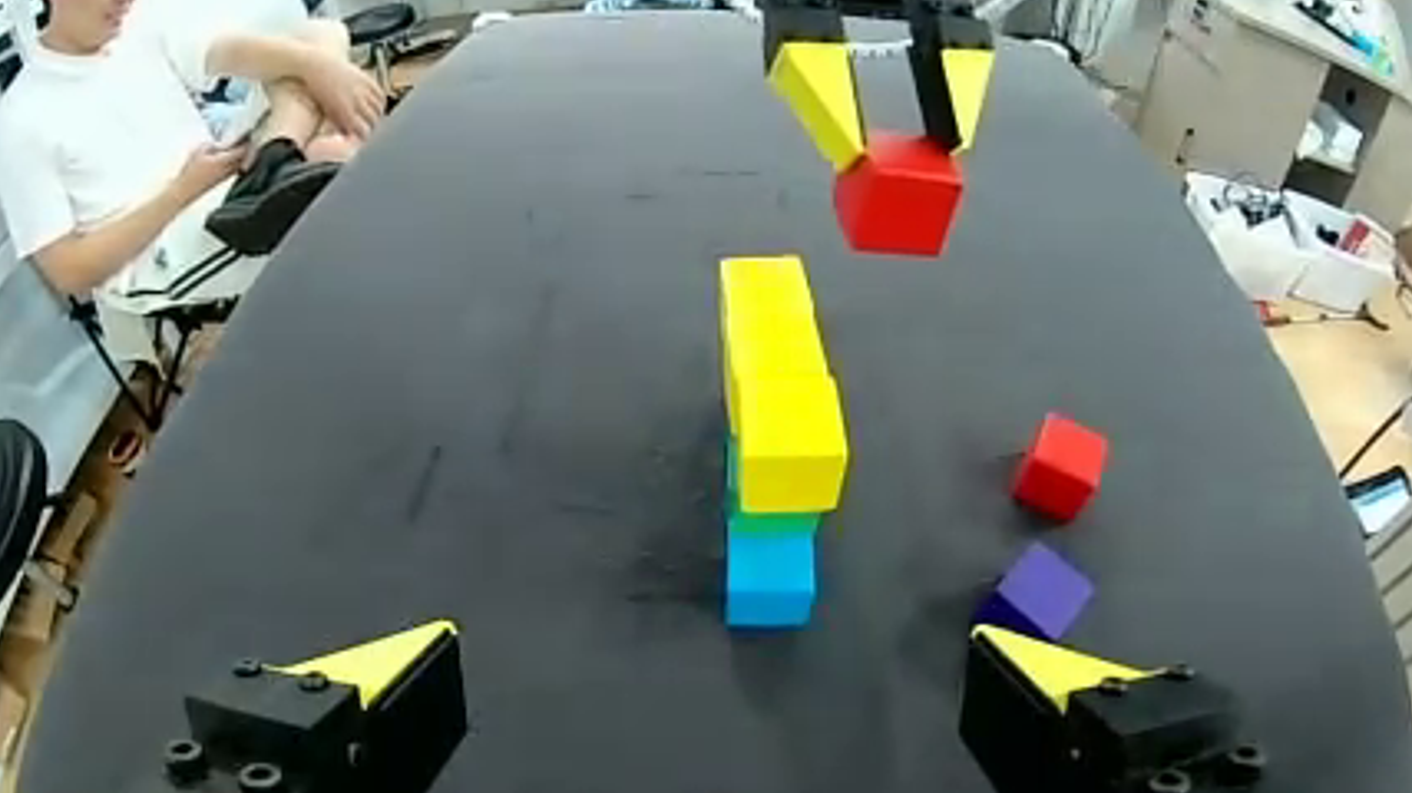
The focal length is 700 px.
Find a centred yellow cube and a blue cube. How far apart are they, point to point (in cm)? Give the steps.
Centred yellow cube: pixel (791, 447), depth ≈ 19.7 cm
Blue cube: pixel (768, 573), depth ≈ 23.2 cm
Offset in the image plane ≈ 4.7 cm
Depth offset = 23.2 - 19.7 = 3.5 cm
Straight-line distance = √(offset in the image plane² + depth offset²) = √(4.7² + 3.5²) = 5.9 cm
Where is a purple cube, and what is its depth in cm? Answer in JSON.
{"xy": [1043, 596], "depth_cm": 22.4}
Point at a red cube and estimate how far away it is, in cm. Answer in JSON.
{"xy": [894, 199], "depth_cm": 20.0}
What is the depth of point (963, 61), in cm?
20.1
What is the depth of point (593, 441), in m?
0.309
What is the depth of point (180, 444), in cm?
30.0
